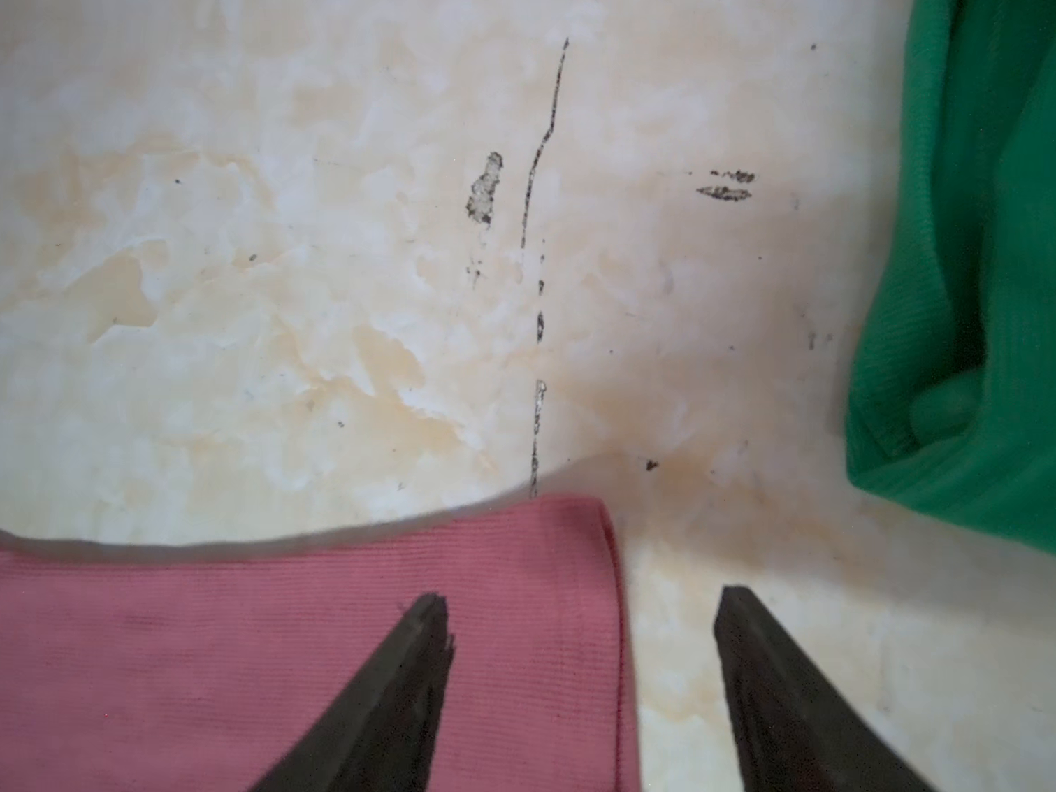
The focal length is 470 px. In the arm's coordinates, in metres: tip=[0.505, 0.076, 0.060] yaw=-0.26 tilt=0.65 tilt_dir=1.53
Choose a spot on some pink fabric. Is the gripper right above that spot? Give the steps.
Pink fabric: at (86, 674)
Where the gripper would land: (599, 578)
Gap right in the picture ≈ -0.177 m
Gap up in the picture ≈ -0.037 m
Picture right, in the arm's axes = (cos(yaw), sin(yaw)) = (cos(-0.26), sin(-0.26)) = (0.966, -0.257)
Picture up, in the arm's axes = (-sin(yaw), cos(yaw)) = (0.257, 0.966)
Move = gap right * picture right + gap up * picture up = -0.177 * (0.966, -0.257) + (-0.037) * (0.257, 0.966) = (-0.180, 0.010) m
Goal = tip + move = (0.505, 0.076) + (-0.180, 0.010) = (0.325, 0.086) m
Length of the move = sqrt((-0.180)^2 + 0.010^2) = 0.180 m
Lined up (within 0.02 m)? 0.180 >= 0.02, so no
